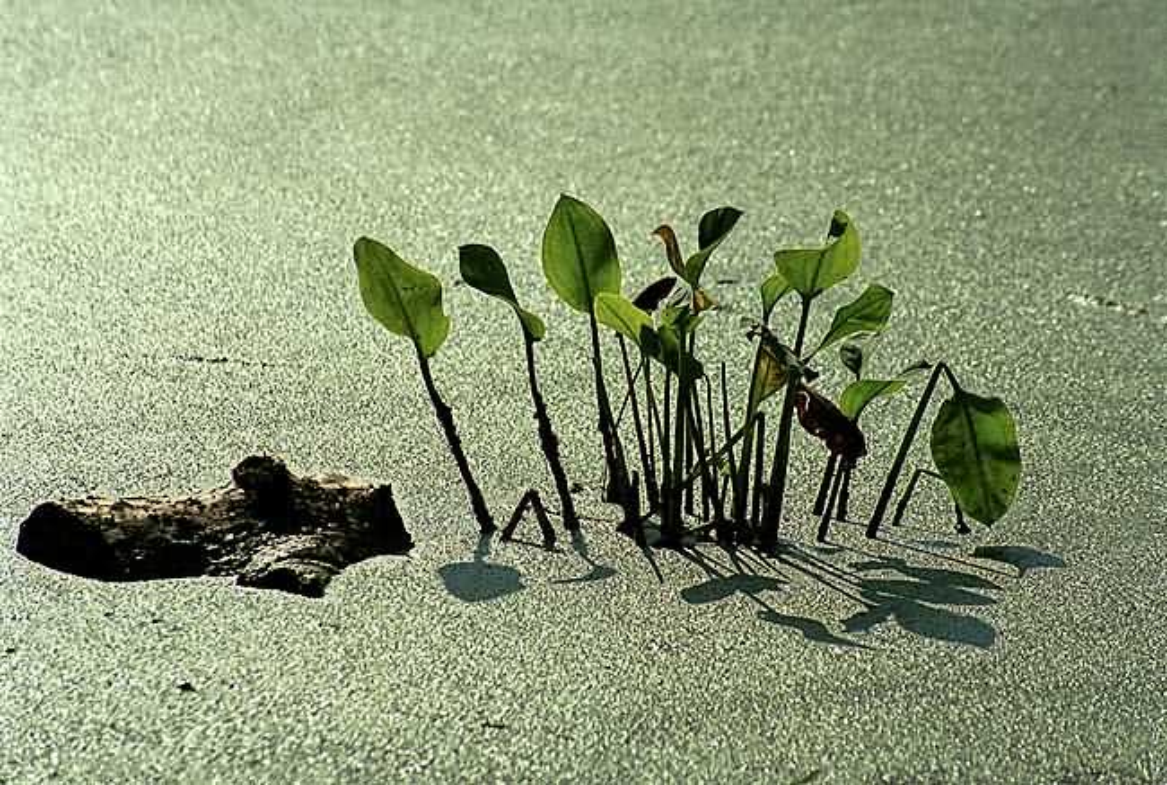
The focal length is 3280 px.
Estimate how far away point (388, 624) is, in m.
2.618
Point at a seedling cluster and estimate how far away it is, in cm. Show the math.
Location: (683, 385)
Opposite edges: (365, 299), (1017, 466)
Apparent span = sqrt((1017 - 365)^2 + (466 - 299)^2) = 673 px
Physical span ≈ 55.9 cm
Depth = focal length * physical span / apparent span = 3280 * 55.9 / 673 = 272.4 cm
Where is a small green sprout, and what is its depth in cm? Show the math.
Location: (579, 288)
Opposite edges: (564, 194), (625, 514)
Apparent span = sqrt((625 - 564)^2 + (514 - 194)^2) = 326 px
Physical span ≈ 27.0 cm
Depth = focal length * physical span / apparent span = 3280 * 27.0 / 326 = 271.7 cm
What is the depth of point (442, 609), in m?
2.647
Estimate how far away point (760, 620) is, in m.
2.649
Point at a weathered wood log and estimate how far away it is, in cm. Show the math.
Location: (225, 532)
Opposite edges: (17, 543), (404, 525)
Apparent span = sqrt((404 - 17)^2 + (543 - 525)^2) = 387 px
Physical span ≈ 31.9 cm
Depth = focal length * physical span / apparent span = 3280 * 31.9 / 387 = 270.4 cm
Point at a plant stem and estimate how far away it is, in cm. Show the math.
Location: (783, 442)
Opposite edges: (767, 546), (805, 299)
Apparent span = sqrt((805 - 767)^2 + (546 - 299)^2) = 250 px
Physical span ≈ 21.1 cm
Depth = focal length * physical span / apparent span = 3280 * 21.1 / 250 = 276.8 cm
